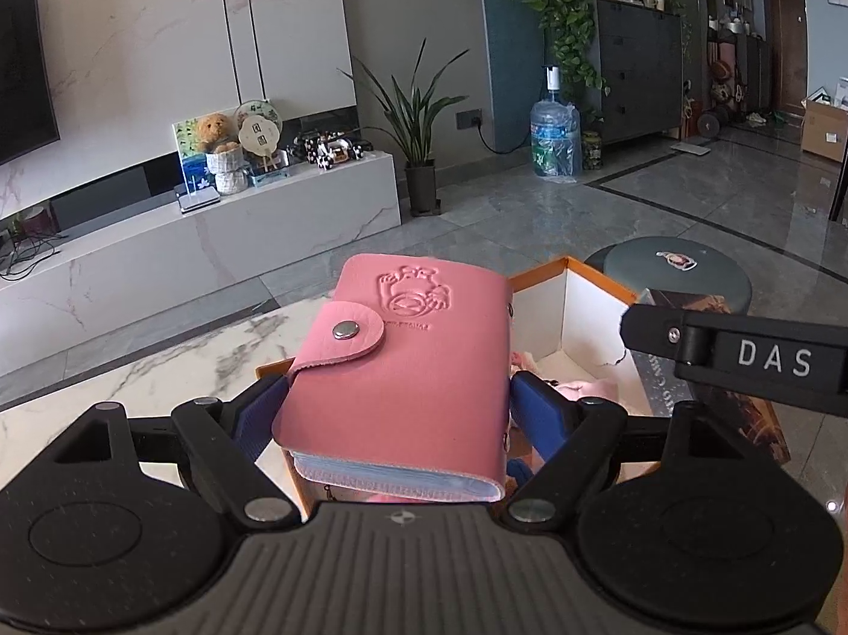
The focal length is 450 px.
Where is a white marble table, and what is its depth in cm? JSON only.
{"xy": [98, 388], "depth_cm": 47.3}
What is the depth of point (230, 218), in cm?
148.2
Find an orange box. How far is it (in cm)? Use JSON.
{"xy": [587, 273], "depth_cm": 38.5}
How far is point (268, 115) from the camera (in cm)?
160.9
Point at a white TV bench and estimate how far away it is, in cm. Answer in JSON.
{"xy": [158, 243], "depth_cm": 137.0}
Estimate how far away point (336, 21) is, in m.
1.655
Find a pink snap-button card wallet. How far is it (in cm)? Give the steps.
Position in the image: (400, 370)
Edges: (291, 374), (509, 384)
Span in the image = sqrt((509 - 291)^2 + (384 - 374)^2) = 218 px
Actual span ≈ 7.0 cm
Depth = focal length * actual span / span in the image = 450 * 7.0 / 218 = 14.4 cm
